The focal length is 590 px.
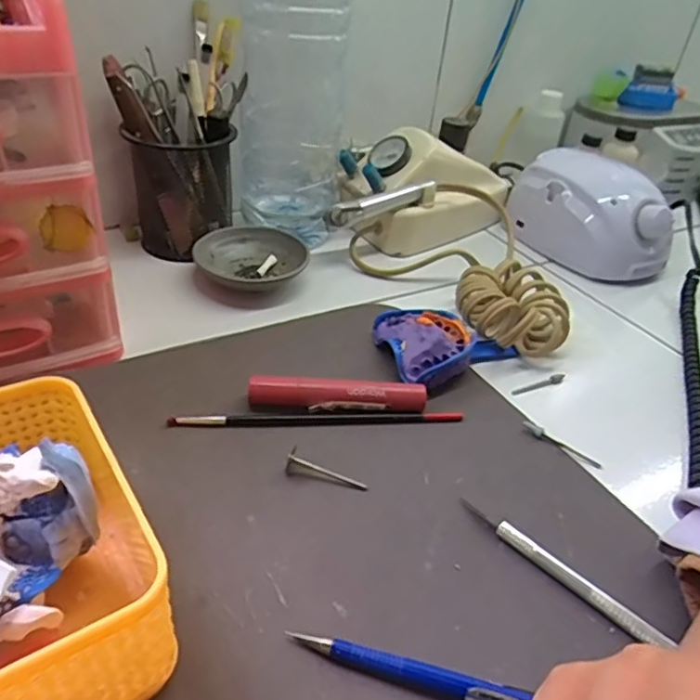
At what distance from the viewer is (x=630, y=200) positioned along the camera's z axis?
0.52m

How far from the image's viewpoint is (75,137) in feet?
1.02

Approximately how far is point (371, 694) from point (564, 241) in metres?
0.44

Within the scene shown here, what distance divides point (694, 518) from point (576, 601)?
7.1 cm

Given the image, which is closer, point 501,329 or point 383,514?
point 383,514

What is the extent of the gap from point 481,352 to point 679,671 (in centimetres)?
29.3

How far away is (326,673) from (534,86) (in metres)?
0.65

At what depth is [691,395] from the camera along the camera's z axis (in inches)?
15.92

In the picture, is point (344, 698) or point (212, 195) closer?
point (344, 698)

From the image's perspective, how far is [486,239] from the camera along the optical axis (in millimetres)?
609

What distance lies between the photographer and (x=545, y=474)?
339 millimetres

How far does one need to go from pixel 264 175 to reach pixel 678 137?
0.48 meters

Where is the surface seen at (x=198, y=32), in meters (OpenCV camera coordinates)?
(-0.120, -0.250, 0.468)

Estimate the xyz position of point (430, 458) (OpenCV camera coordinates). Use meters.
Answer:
(0.045, 0.061, 0.335)

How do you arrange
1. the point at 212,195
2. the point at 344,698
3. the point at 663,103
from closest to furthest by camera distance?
the point at 344,698
the point at 212,195
the point at 663,103

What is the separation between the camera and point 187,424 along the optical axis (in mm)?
340

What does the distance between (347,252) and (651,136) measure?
0.38 m

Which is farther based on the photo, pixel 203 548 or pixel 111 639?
pixel 203 548

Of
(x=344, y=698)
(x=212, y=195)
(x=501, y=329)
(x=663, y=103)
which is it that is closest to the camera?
(x=344, y=698)

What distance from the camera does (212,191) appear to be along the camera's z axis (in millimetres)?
483

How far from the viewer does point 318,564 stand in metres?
0.28

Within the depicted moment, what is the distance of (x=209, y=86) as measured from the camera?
47.2cm

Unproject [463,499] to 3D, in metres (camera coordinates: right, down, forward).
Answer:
(0.060, 0.079, 0.311)
